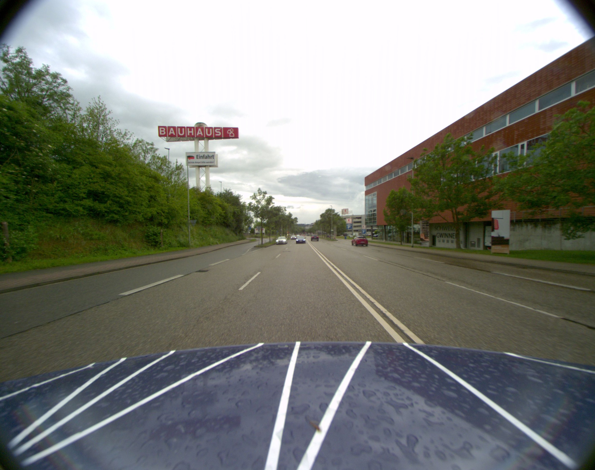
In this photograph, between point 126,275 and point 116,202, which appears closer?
point 126,275

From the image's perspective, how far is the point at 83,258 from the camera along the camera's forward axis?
1224 cm

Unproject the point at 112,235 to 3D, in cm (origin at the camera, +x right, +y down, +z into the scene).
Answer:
(-1327, -13, 1486)

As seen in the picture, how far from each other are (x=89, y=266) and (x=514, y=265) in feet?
72.7

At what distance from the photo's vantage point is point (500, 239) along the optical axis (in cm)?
1477

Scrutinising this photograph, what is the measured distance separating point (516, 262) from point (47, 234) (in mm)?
25060

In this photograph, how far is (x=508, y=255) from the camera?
45.2ft

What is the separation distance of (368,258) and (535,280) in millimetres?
7719

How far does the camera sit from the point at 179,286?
748 cm

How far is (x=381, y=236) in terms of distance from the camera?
55.6 m

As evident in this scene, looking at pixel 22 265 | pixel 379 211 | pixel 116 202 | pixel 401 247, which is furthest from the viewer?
pixel 379 211

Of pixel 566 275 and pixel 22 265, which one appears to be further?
pixel 22 265

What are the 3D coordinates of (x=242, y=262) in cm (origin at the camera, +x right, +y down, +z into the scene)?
(-365, 163, 1353)

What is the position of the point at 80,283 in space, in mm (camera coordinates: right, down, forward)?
(-8027, 1704, 7691)

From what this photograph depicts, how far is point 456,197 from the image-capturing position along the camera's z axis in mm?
16567

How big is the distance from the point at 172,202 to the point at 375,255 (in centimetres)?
2062

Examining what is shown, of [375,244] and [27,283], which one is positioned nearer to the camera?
[27,283]

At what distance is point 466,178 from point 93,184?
2907 cm

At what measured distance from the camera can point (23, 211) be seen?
10389 mm

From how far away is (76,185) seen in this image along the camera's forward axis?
12402 millimetres

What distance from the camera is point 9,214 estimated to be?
10005 mm

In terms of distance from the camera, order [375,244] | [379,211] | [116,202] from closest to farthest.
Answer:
[116,202] → [375,244] → [379,211]

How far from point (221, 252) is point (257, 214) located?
10.2m
